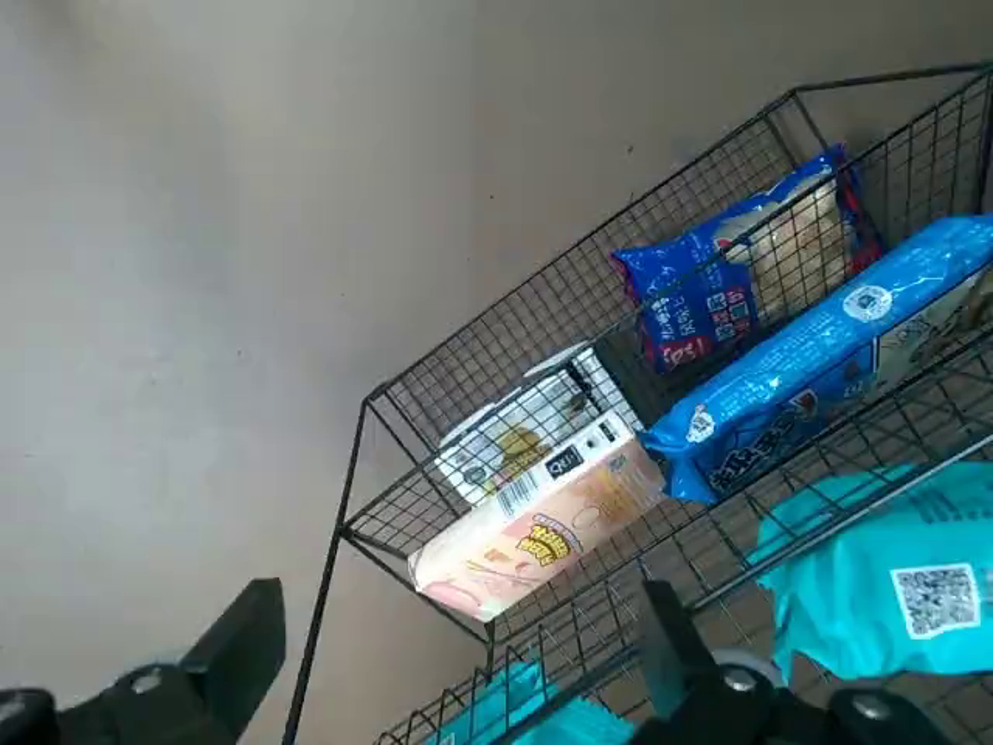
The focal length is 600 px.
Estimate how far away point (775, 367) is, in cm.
32.4
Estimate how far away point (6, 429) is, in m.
0.567
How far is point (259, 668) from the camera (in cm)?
12.4
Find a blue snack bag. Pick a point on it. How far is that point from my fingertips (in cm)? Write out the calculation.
Where the fingertips would meet: pixel (465, 585), depth ≈ 15.6 cm
Blue snack bag: pixel (857, 342), depth ≈ 31.2 cm
Ahead = object depth − fingertip depth = 31.2 − 15.6 = 15.6 cm
Right of the fingertips ≈ 19.6 cm
Down from the fingertips ≈ -7.2 cm
Straight-line distance = √(ahead² + right² + down²) = √(15.6² + 19.6² + (-7.2)²) = 26.1 cm
